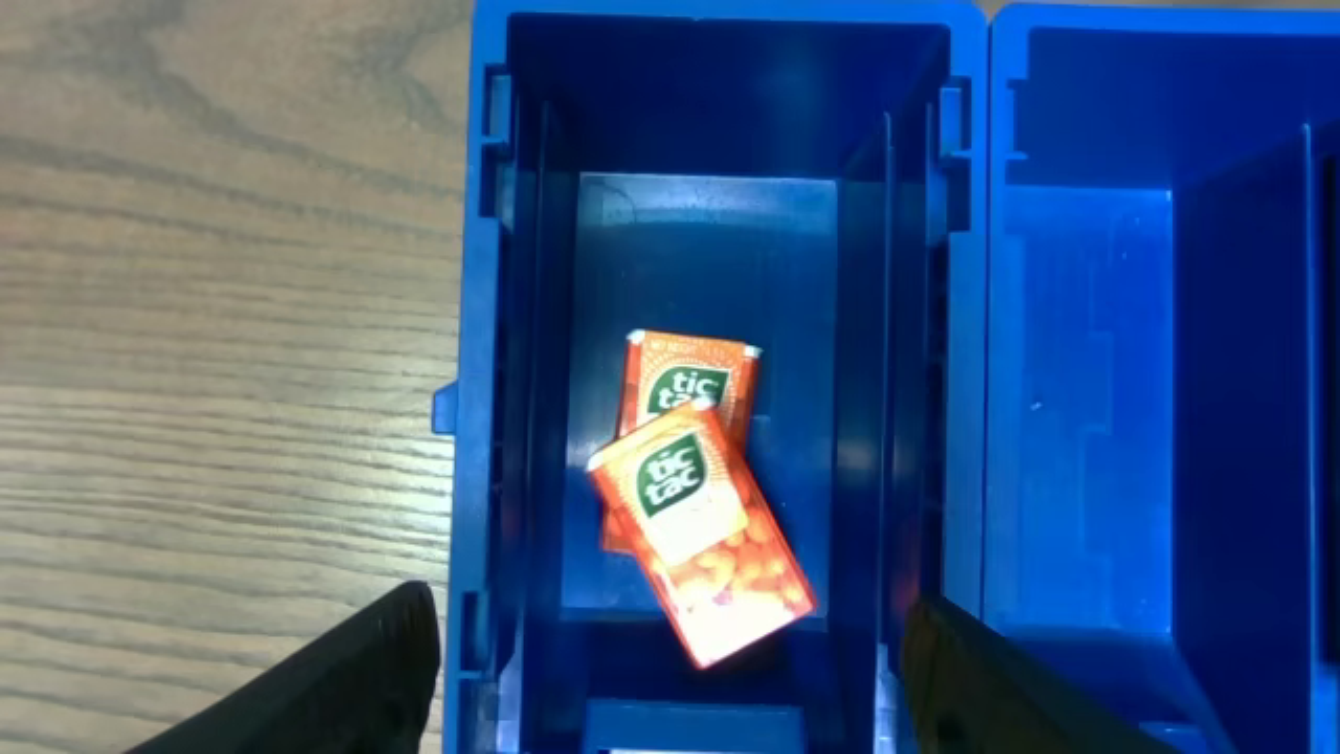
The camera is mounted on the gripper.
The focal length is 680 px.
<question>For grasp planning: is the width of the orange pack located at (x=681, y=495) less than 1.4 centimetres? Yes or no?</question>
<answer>No</answer>
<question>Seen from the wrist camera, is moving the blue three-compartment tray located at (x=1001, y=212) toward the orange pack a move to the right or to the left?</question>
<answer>Left</answer>
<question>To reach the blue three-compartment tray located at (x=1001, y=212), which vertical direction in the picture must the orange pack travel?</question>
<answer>Up</answer>
